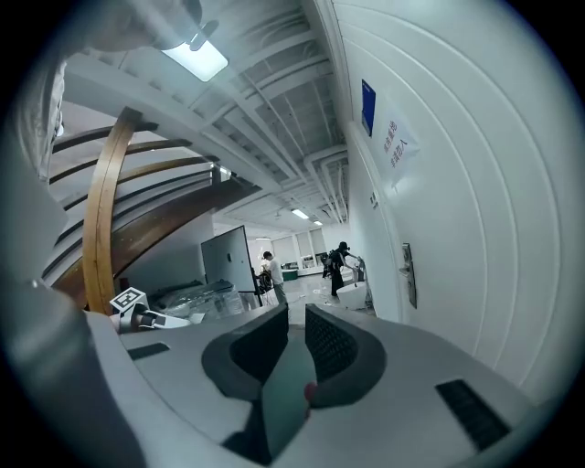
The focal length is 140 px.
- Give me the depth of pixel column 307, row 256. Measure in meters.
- 5.30 metres
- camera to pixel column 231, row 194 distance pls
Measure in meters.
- 1.50 metres
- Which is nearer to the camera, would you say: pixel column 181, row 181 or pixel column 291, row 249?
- Pixel column 181, row 181
